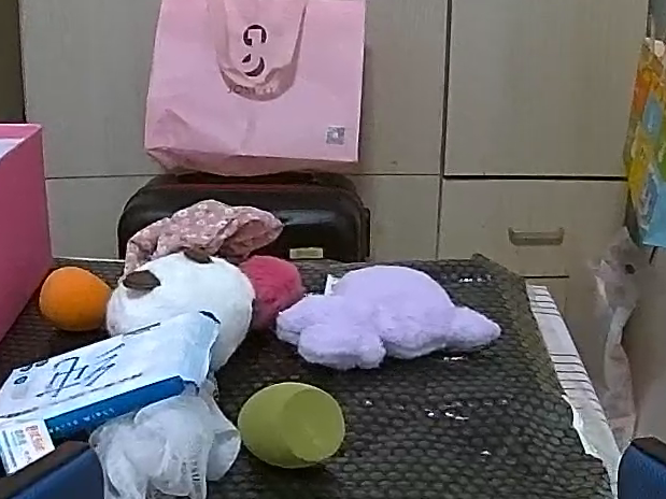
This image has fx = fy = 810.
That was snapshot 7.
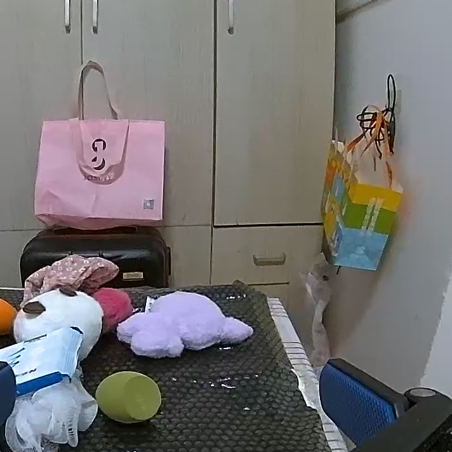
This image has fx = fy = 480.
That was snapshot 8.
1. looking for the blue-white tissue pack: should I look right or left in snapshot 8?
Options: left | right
left
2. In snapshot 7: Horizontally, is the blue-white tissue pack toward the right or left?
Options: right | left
left
